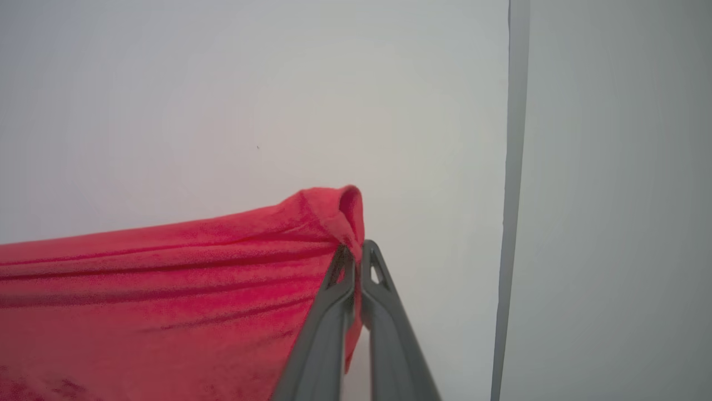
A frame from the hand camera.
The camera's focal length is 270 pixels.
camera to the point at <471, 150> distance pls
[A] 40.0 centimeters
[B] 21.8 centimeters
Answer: A
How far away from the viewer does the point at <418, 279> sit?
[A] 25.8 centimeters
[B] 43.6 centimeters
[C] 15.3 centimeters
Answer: B
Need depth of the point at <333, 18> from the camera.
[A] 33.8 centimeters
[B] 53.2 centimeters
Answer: A
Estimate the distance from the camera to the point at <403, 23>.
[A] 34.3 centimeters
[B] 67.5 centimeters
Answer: A
